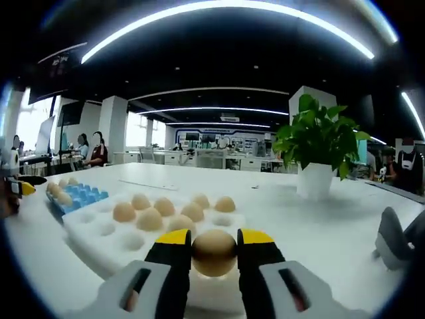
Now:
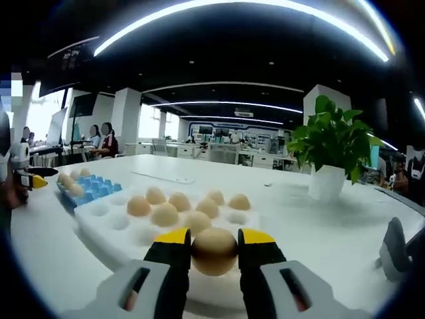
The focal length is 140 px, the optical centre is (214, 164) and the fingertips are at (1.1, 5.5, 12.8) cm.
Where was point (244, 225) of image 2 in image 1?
[231, 227]
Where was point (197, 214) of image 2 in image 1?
[182, 219]
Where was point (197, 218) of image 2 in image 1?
[182, 222]
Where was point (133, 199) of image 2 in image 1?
[119, 205]
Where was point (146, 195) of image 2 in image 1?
[132, 201]
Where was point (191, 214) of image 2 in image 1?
[176, 218]
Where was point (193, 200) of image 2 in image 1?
[178, 205]
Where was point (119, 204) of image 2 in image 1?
[106, 211]
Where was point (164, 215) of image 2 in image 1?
[149, 220]
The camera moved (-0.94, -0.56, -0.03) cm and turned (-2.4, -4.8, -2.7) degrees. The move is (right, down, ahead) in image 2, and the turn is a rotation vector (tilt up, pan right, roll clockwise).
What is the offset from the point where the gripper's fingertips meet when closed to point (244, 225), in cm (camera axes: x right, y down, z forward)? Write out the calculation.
Match in image 1: (231, 227)
Lens distortion: small
With the camera's turn undone = (231, 227) rotated by (2.4, 4.8, 2.7) degrees = (240, 222)
Parallax in x = 240 - 244 = -4 px, too small to triangulate
Depth ~ 20.1 cm
Right of the camera ~ 4.6 cm
Down from the camera ~ 9.5 cm
Offset = (right, down, depth) - fingertips = (4.6, 9.5, 20.1) - (1.1, 5.5, 12.8) = (3.5, 4.0, 7.3) cm
Would the fingertips close on that exact spot? no
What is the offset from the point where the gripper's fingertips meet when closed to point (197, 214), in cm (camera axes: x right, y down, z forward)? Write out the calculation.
Match in image 1: (182, 219)
Lens distortion: small
With the camera's turn undone = (182, 219) rotated by (2.4, 4.8, 2.7) degrees = (192, 210)
Parallax in x = 192 - 197 = -5 px, too small to triangulate
Depth ~ 17.8 cm
Right of the camera ~ -2.3 cm
Down from the camera ~ 6.7 cm
Offset = (right, down, depth) - fingertips = (-2.3, 6.7, 17.8) - (1.1, 5.5, 12.8) = (-3.4, 1.2, 5.0) cm
Would the fingertips close on that exact spot? no
